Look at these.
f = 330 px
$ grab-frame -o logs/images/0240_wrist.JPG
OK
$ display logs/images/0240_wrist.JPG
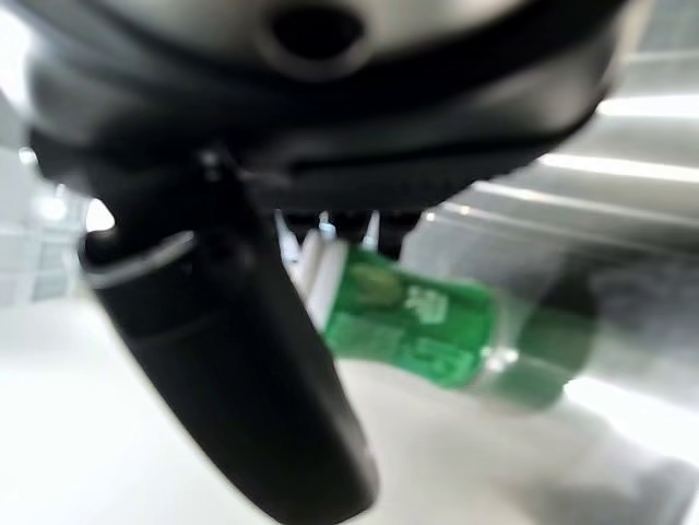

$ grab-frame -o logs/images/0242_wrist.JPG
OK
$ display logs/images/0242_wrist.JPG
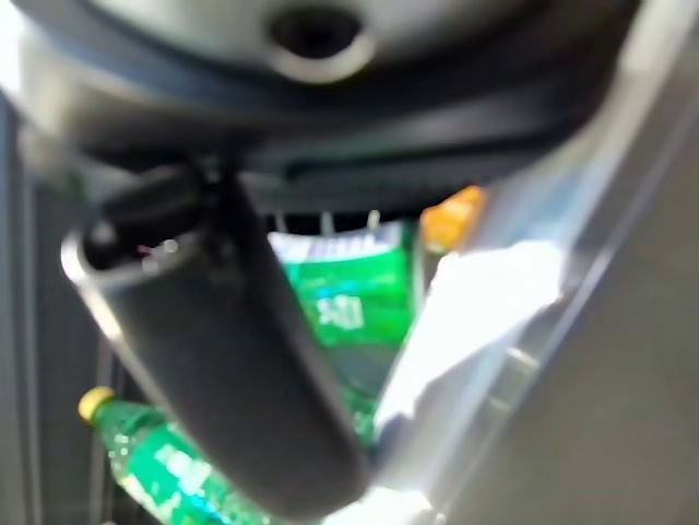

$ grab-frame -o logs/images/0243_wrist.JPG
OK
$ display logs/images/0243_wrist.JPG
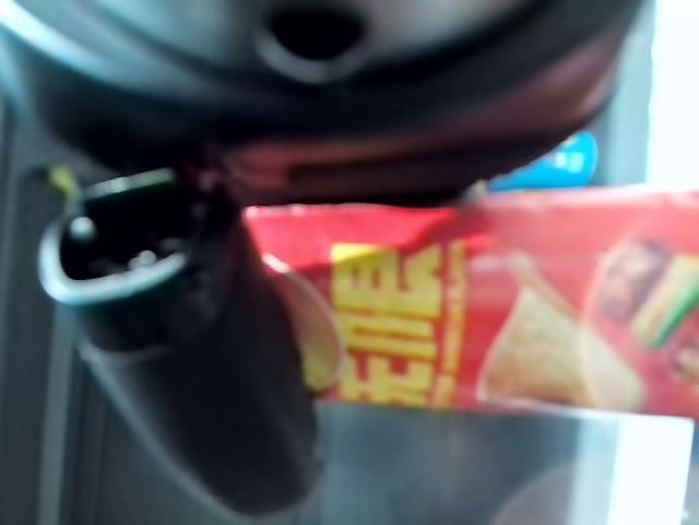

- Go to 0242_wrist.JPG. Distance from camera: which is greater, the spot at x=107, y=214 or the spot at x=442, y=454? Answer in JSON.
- {"result": "spot at x=442, y=454"}
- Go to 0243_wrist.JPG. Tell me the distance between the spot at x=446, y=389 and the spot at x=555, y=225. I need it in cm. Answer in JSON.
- {"result_cm": 4.6}
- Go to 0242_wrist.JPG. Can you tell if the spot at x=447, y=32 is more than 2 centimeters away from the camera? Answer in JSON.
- {"result": true}
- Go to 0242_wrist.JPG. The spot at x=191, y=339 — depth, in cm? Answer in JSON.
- {"result_cm": 5.4}
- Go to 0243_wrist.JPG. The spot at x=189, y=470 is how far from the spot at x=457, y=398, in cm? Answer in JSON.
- {"result_cm": 6.1}
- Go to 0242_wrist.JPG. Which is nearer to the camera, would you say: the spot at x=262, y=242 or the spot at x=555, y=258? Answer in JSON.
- {"result": "spot at x=262, y=242"}
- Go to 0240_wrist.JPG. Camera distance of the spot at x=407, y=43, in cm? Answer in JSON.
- {"result_cm": 4.3}
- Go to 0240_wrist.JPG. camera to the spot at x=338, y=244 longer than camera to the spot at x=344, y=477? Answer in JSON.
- {"result": true}
